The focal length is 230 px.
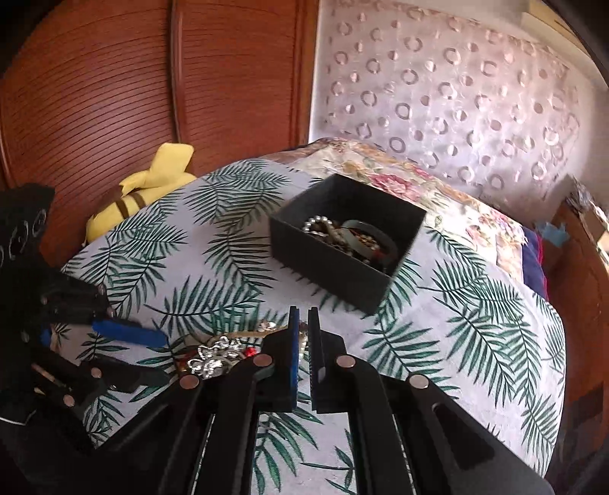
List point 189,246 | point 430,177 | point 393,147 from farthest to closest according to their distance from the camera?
point 393,147 > point 430,177 > point 189,246

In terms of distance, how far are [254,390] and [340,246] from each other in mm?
199

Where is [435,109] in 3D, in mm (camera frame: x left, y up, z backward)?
(-1063, 1182, -1385)

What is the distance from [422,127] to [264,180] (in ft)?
6.021

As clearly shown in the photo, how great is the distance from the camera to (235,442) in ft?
0.146

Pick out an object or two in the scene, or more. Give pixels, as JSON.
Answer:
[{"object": "black cardboard box", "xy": [345, 244]}]

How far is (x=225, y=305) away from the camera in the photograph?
0.213 m

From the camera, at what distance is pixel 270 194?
1.174 feet

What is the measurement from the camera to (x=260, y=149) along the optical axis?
113.7cm

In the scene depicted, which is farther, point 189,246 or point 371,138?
point 371,138

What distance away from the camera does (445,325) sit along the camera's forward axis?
202 mm

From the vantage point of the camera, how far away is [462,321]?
8.01 inches

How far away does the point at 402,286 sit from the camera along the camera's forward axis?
9.33 inches

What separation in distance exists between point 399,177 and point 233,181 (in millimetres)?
1011

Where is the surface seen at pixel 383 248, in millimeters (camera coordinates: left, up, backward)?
(-91, 10, -257)

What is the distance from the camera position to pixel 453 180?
5.368 ft

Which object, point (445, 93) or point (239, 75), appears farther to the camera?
point (445, 93)

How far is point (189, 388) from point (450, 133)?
2.112 m
